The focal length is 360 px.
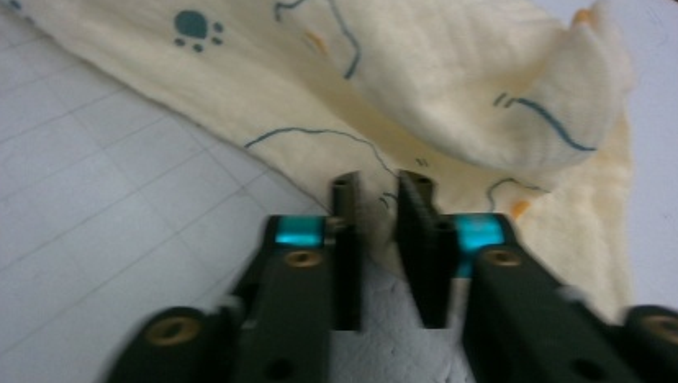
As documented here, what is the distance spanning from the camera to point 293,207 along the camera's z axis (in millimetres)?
105

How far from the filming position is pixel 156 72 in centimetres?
11.3

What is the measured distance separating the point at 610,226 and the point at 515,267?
7.9cm

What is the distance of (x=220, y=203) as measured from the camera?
110 mm

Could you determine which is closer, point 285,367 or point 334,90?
point 285,367

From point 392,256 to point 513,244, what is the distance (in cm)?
3.1

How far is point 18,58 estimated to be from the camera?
0.125m

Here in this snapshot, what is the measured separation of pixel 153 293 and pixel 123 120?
6.1 centimetres

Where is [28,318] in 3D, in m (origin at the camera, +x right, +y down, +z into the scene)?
(-0.075, 0.031, 0.086)

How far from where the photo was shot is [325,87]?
0.398 feet

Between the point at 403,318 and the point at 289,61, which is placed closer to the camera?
the point at 403,318

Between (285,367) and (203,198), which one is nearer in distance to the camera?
(285,367)

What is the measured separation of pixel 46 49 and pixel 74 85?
0.057 ft

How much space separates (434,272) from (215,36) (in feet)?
0.348

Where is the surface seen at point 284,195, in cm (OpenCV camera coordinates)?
(-1.7, 0.1, 10.8)

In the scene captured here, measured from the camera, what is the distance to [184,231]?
103 mm

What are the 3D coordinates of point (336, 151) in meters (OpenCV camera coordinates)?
(-0.001, -0.012, 0.110)

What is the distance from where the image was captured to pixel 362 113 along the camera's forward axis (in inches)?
4.74

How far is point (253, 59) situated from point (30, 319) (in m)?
0.097

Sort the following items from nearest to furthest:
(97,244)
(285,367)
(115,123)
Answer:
(285,367) < (97,244) < (115,123)

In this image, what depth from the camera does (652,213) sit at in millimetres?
138

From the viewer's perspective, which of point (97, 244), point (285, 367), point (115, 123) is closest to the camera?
point (285, 367)

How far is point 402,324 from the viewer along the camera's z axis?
0.100 meters
